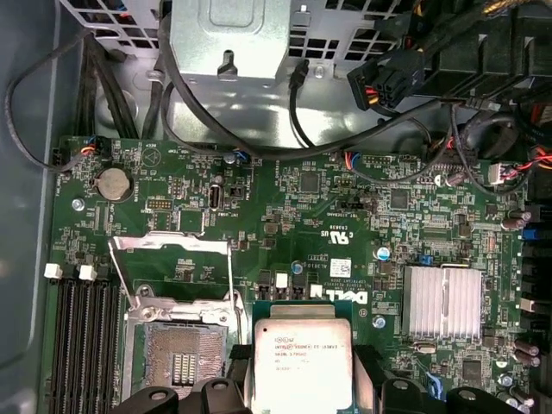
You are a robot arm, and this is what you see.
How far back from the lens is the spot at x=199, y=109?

15.9 centimeters.

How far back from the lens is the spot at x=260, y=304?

15.9 centimeters.

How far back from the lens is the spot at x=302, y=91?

23.5 centimeters.

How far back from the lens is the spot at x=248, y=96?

23.4 centimeters.

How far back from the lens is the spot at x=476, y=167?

22.1 centimeters.

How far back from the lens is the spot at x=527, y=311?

21.5 centimeters.

